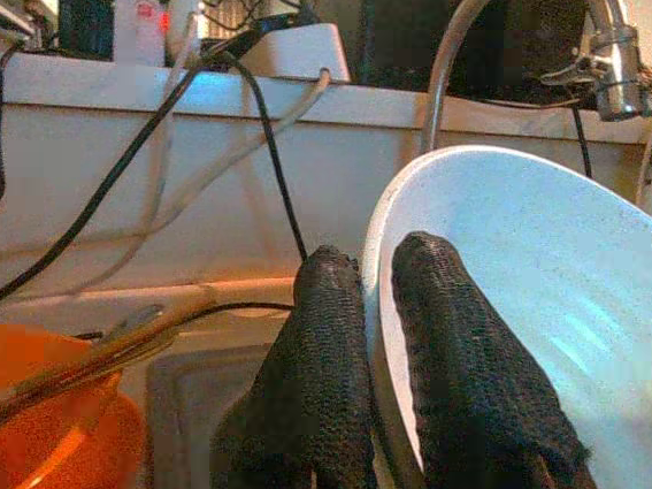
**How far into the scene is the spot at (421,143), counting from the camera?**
17.7 inches

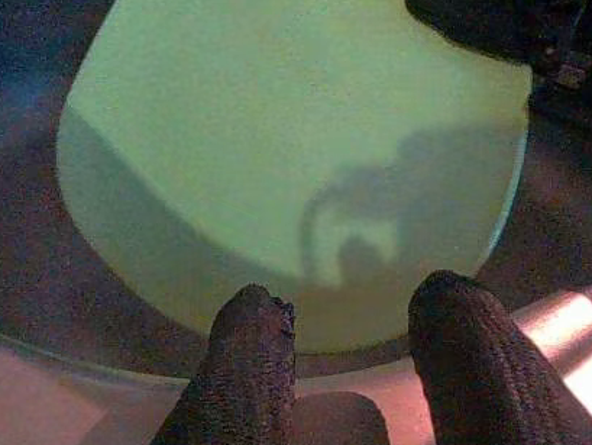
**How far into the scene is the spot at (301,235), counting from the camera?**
9.3 inches

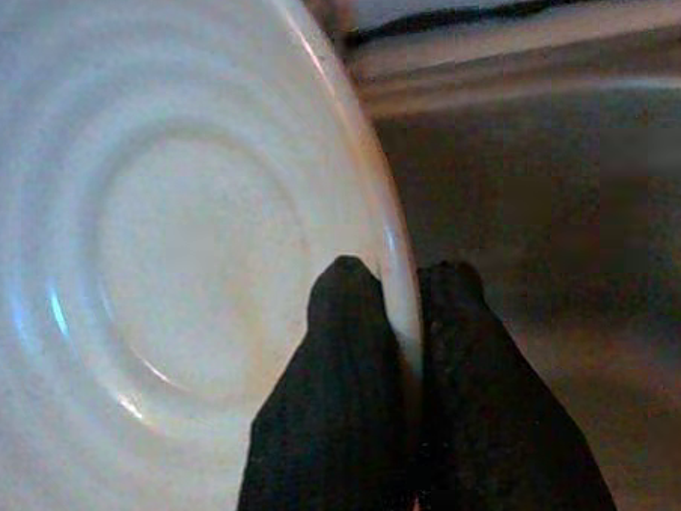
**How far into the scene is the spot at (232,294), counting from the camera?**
5.4 inches

